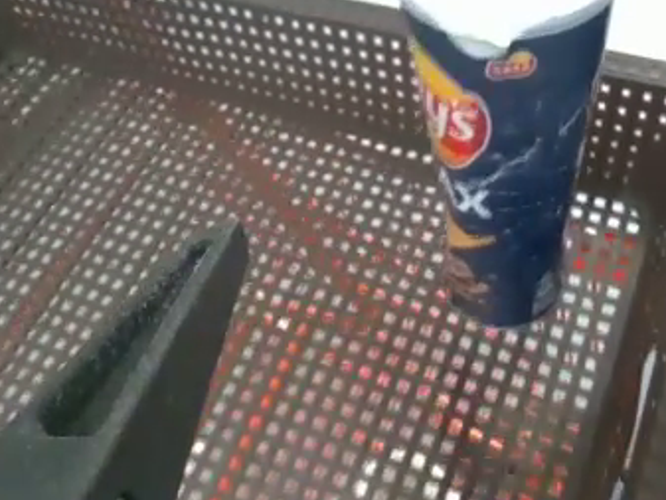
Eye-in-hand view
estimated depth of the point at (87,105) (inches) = 19
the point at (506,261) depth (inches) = 10
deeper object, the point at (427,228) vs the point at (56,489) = point at (427,228)
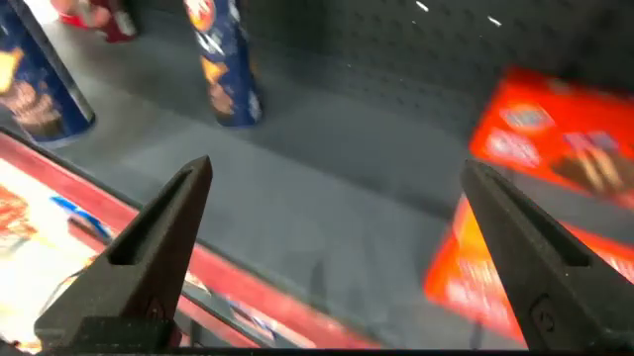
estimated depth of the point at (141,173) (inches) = 15
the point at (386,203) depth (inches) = 14
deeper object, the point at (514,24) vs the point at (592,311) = point at (514,24)
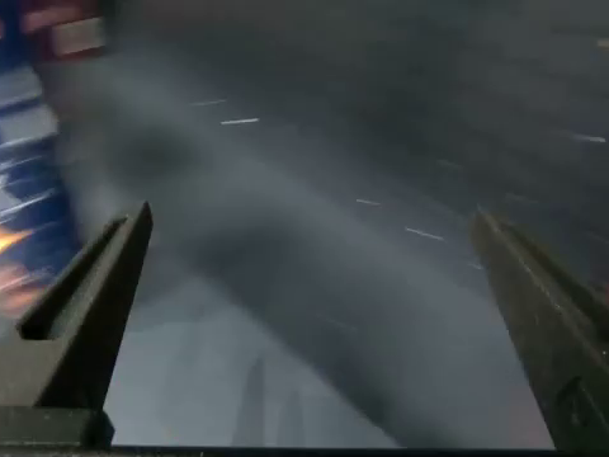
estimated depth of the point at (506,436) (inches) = 11
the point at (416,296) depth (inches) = 14
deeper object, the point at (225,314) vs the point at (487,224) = point at (225,314)
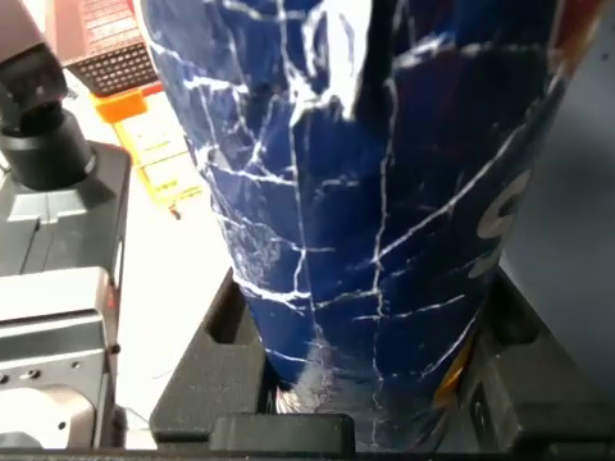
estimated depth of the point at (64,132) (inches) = 18
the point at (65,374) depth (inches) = 15
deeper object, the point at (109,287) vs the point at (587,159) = point at (109,287)
